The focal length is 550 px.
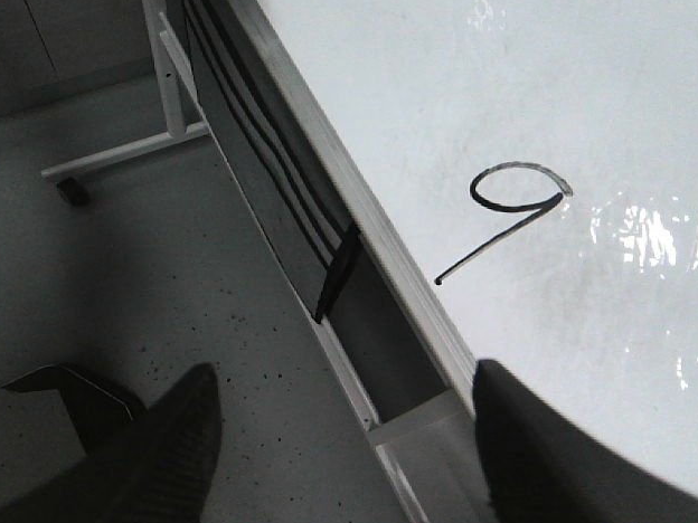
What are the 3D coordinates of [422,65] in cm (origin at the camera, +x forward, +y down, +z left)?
(32.7, -11.8, -4.4)

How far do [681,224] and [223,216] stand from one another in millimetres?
1098

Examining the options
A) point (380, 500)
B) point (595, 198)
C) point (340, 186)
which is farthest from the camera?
point (380, 500)

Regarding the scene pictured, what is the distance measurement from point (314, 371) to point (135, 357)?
0.360 m

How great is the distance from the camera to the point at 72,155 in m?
1.262

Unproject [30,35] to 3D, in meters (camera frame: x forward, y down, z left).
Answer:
(1.069, -0.441, 0.620)

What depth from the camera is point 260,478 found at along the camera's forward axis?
3.451ft

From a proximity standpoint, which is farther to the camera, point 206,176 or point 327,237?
point 206,176

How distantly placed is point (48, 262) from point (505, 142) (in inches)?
44.11

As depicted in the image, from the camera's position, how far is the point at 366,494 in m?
1.077

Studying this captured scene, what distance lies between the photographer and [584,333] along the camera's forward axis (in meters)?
0.283

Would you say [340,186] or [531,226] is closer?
[531,226]

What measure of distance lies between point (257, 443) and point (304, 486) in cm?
12.2

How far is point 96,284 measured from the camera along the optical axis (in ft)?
3.801

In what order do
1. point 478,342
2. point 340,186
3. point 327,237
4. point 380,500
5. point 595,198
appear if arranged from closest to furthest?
point 595,198 → point 478,342 → point 340,186 → point 327,237 → point 380,500

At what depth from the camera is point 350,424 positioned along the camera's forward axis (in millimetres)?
1124

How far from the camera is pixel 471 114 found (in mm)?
311

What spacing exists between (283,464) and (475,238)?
0.881 meters

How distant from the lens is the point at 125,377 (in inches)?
42.95

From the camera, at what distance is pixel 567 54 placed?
27.9 cm

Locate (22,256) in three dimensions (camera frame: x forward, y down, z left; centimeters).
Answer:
(115.4, -1.1, 68.0)

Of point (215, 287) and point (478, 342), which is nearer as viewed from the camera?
point (478, 342)

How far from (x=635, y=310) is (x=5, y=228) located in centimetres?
125.6
